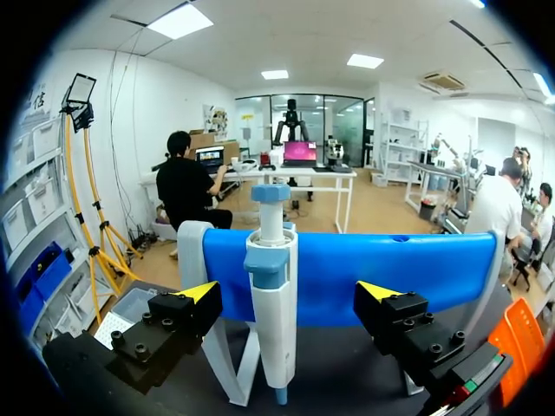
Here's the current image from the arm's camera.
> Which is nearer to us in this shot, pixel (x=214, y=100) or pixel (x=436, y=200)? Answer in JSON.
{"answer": "pixel (x=436, y=200)"}
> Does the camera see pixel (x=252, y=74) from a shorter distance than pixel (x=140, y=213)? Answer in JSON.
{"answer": false}
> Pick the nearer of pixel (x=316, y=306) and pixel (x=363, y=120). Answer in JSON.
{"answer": "pixel (x=316, y=306)"}
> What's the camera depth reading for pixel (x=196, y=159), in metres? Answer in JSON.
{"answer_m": 1.77}
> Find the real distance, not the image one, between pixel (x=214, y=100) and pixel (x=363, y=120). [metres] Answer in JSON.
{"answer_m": 4.23}
